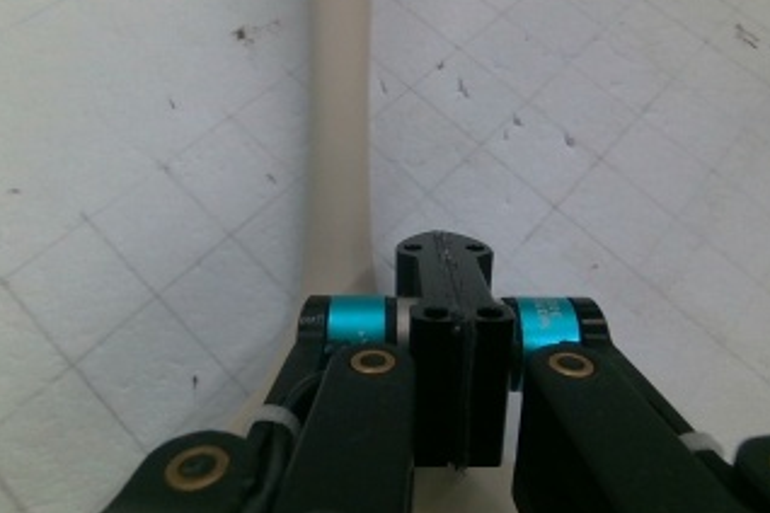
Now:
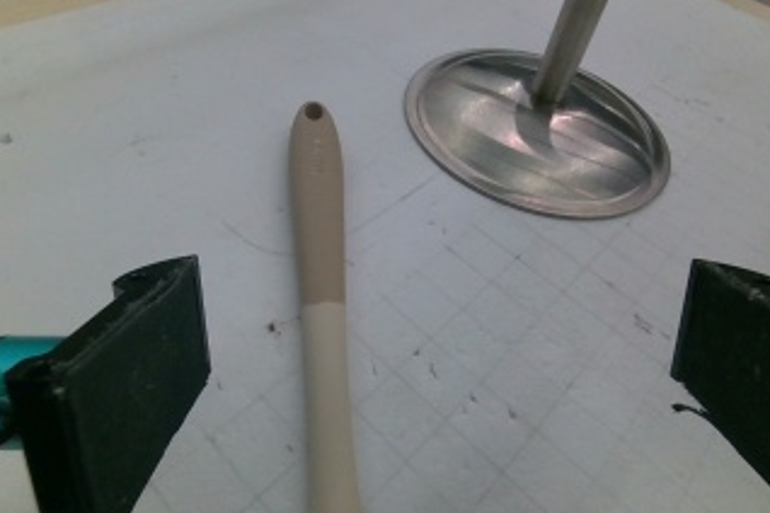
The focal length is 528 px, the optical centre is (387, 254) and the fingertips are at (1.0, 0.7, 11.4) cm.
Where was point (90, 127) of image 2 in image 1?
out of view
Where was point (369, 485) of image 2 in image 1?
[379, 220]
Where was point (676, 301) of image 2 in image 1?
out of view
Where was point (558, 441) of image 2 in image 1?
[629, 173]
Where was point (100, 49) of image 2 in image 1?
out of view
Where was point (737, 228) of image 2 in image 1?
out of view
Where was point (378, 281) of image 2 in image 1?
out of view
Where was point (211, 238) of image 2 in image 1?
out of view
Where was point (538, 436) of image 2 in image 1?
[604, 167]
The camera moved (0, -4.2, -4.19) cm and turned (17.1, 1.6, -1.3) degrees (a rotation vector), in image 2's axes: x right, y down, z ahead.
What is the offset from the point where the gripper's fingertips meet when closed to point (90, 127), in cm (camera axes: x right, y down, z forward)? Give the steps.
Match in image 1: out of view, so can't triangulate
Estimated depth: about 24.3 cm
Right of the camera = (x - centre x) * depth / focal length = (90 - 387) * 24.3 / 528 = -13.7 cm
Down from the camera = (y - centre y) * depth / focal length = (127 - 254) * 24.3 / 528 = -5.8 cm
From the fingertips = (right, down, depth) - fingertips = (-13.7, -5.8, 24.3) - (1.0, 0.7, 11.4) = (-14.7, -6.5, 12.9) cm
Is that point where the fingertips would close? no
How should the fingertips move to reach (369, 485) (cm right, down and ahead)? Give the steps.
Match in image 1: (379, 220)
Lens distortion: small
Corrected for the turn = (379, 220) rotated by (-17.1, -1.6, 1.3) degrees = (363, 380)
Disparity in y = 380 - 485 = -105 px
Pixels from centre = 380 - 254 = 126 px
Depth = (focal length * move down - pixels from centre * move ahead) / disparity = (528 * (-4.2) - 126 * (-4.19)) / (-105) = (-2217.6 - (-527.94)) / (-105) = -1689.66 / (-105) = 16.1 cm
Right of the camera = (x - centre x) * depth / focal length = (369 - 387) * 16.1 / 528 = -0.5 cm
Down from the camera = (y - centre y) * depth / focal length = (485 - 254) * 16.1 / 528 = 7.0 cm
From the fingertips = (right, down, depth) - fingertips = (-0.5, 7.0, 16.1) - (1.0, 0.7, 11.4) = (-1.5, 6.3, 4.7) cm
Is that point where the fingertips would close? no
